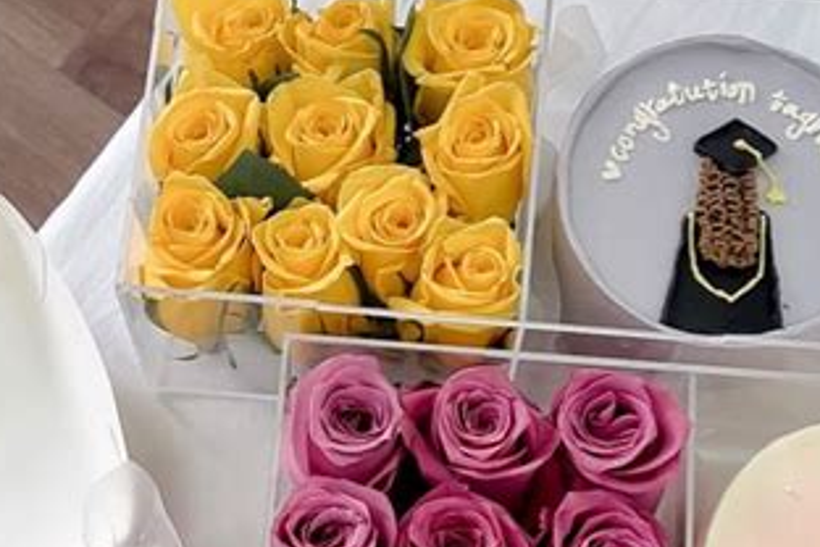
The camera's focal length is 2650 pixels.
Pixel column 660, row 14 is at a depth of 98.5 cm.
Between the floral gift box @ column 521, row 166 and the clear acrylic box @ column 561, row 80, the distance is 8.0 cm.
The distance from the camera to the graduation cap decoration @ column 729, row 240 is 88.6 cm.
